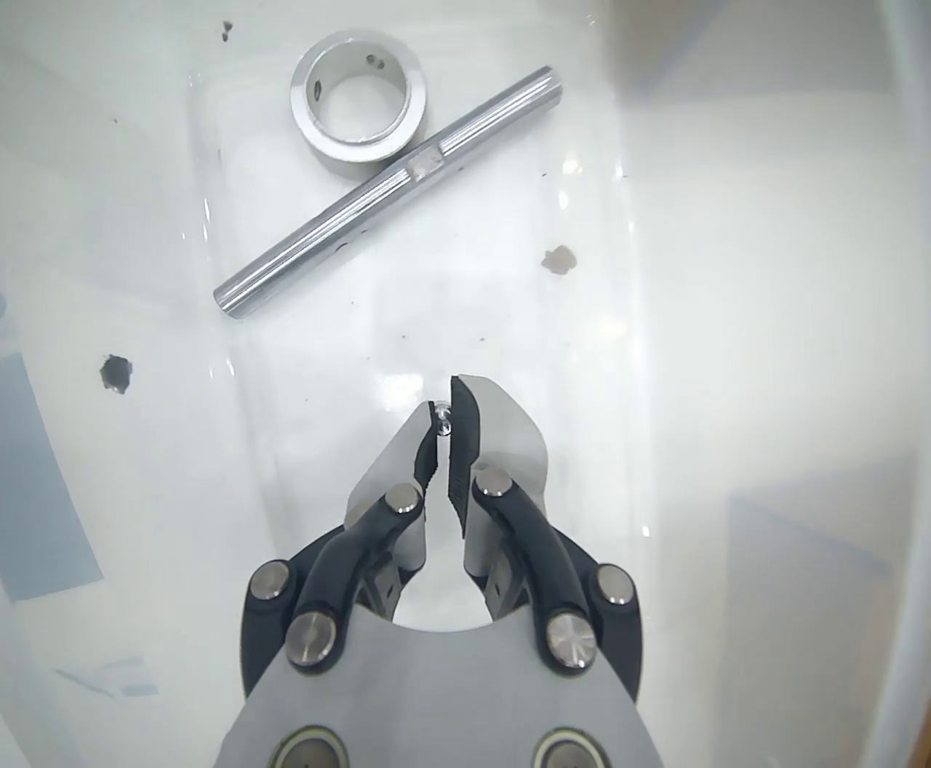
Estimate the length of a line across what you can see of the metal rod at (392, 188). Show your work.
Real size ≈ 16.9 cm
Edges: (219, 307), (557, 76)
Apparent size = √((557 - 219)² + (307 - 76)²) = 409 px
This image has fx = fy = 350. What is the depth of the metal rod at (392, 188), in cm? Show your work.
Distance from the camera = focal length × real size / apparent size = 350 × 16.9 / 409 = 14.5 cm
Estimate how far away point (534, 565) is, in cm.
6.8
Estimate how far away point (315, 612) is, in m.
0.058
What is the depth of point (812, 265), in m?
0.154
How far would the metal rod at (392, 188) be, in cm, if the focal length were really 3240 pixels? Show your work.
Distance from the camera = focal length × real size / apparent size = 3240 × 16.9 / 409 = 133.9 cm
